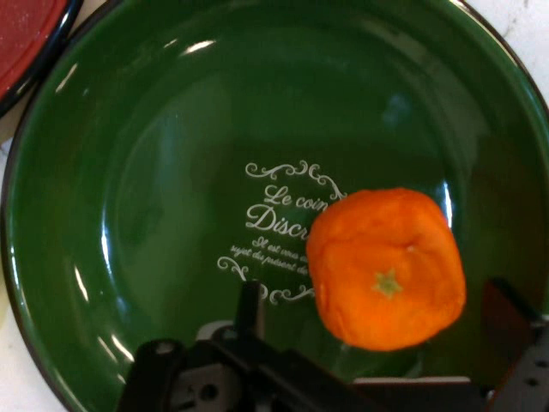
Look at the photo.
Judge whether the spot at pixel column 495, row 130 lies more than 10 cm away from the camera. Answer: Yes.
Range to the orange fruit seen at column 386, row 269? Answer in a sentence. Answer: Its depth is about 18.6 cm.
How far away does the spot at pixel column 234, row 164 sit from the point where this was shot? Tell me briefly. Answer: 23.4 cm from the camera.
